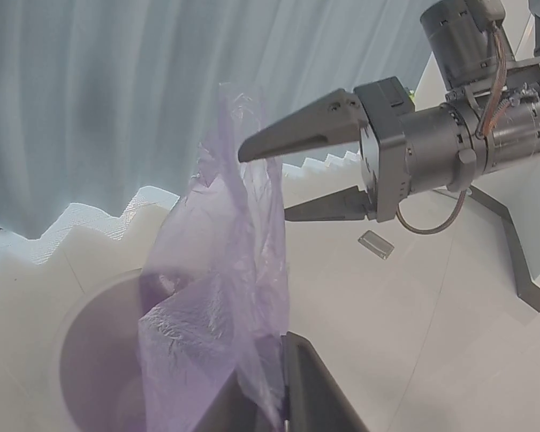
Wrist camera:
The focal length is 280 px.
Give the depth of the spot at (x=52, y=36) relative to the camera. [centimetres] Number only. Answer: 36.1
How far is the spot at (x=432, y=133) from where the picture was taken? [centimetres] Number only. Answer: 15.0
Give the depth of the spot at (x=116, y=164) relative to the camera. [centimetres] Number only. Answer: 58.3
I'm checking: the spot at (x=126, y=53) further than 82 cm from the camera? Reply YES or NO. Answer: NO
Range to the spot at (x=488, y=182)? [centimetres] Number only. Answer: 181.8
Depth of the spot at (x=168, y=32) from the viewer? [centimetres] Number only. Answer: 54.7
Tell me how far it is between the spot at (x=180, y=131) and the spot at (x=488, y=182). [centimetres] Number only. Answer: 224.8
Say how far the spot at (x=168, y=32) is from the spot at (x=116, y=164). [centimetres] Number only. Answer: 33.3
